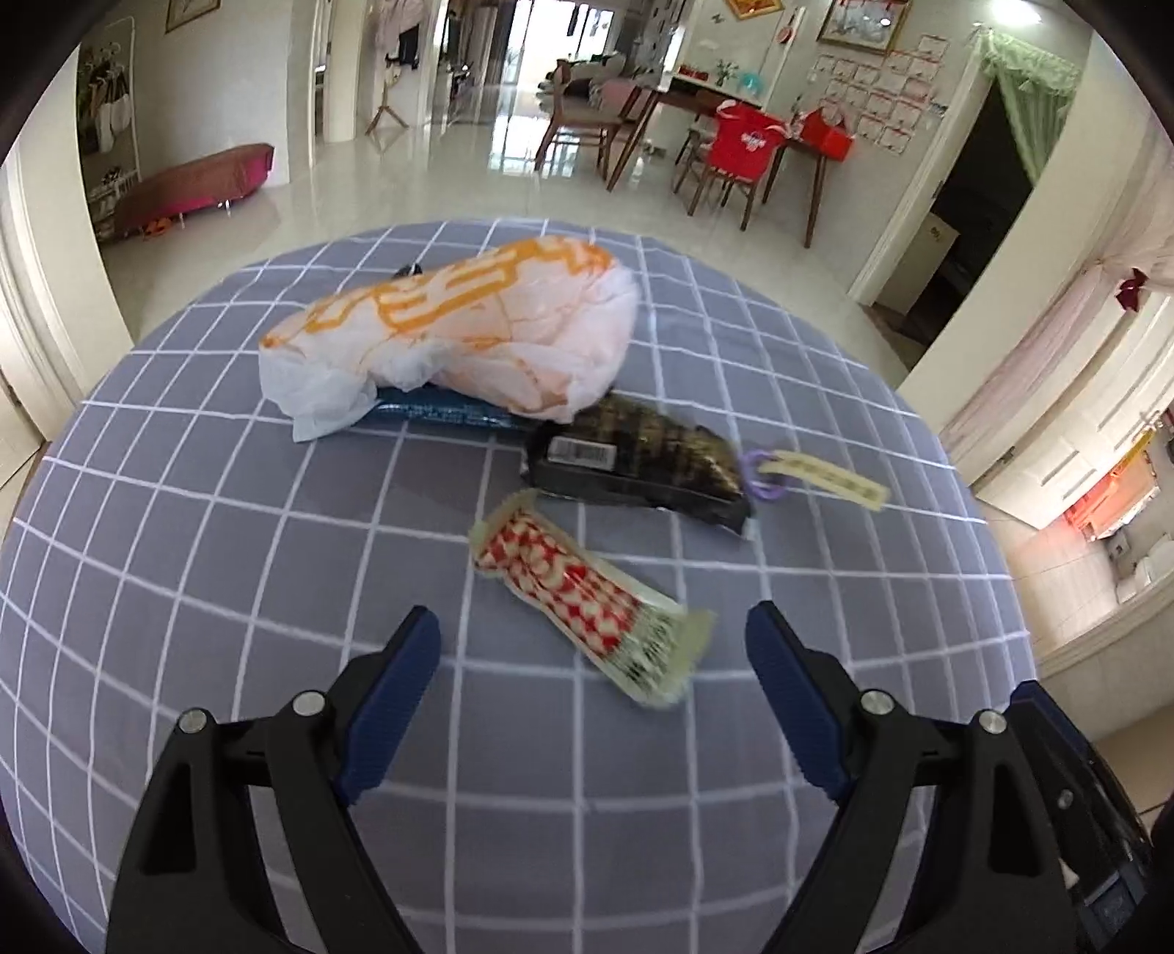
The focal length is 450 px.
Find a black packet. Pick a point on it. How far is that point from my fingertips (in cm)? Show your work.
Where the fingertips would meet: pixel (591, 610), depth ≈ 13.1 cm
Black packet: pixel (639, 463), depth ≈ 14.8 cm
Ahead = object depth - fingertip depth = 14.8 - 13.1 = 1.7 cm
Right of the fingertips ≈ 1.6 cm
Down from the fingertips ≈ -4.4 cm
Distance = sqrt(ahead^2 + right^2 + down^2) = sqrt(1.7^2 + 1.6^2 + (-4.4)^2) = 5.0 cm
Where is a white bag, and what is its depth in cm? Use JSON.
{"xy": [456, 331], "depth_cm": 11.5}
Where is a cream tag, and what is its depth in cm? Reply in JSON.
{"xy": [822, 481], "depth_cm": 16.7}
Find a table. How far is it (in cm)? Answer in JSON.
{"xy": [221, 514], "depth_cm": 11.2}
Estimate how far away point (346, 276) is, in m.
0.19
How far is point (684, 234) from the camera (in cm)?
205.7
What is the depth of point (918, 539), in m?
0.18
